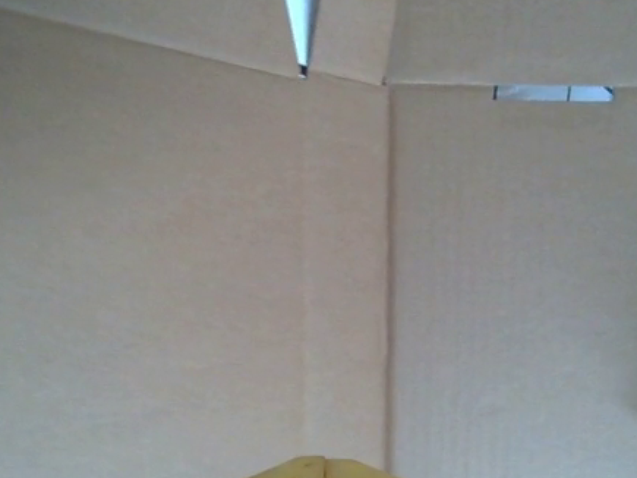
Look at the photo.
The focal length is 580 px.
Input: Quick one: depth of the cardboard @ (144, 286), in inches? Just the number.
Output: 7.6
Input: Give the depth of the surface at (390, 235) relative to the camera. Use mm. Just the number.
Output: 284
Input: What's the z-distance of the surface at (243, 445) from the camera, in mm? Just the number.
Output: 221
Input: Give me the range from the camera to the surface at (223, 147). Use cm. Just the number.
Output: 21.4
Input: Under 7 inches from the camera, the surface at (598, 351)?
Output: No
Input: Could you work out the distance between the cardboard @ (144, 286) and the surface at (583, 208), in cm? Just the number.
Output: 21.3
